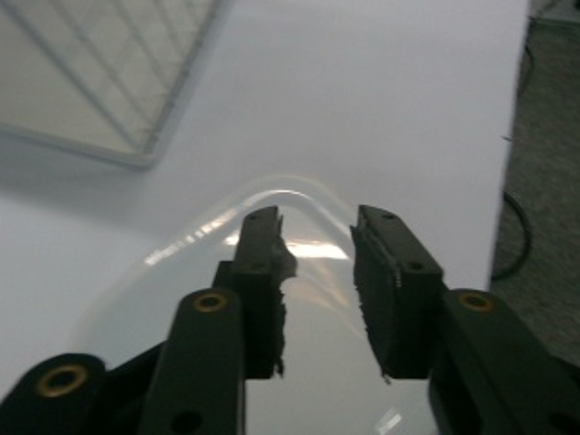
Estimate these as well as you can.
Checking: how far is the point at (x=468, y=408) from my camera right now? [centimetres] That's 6.4 centimetres.
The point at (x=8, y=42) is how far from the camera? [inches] Close to 10.8 inches.
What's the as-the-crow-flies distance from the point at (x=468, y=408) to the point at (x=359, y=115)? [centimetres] It comes to 20.2 centimetres.
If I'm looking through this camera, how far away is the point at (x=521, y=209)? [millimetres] Looks like 942 millimetres.
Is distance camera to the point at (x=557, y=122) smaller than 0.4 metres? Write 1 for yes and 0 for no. 0
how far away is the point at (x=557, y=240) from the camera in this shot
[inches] Estimated at 35.9 inches.
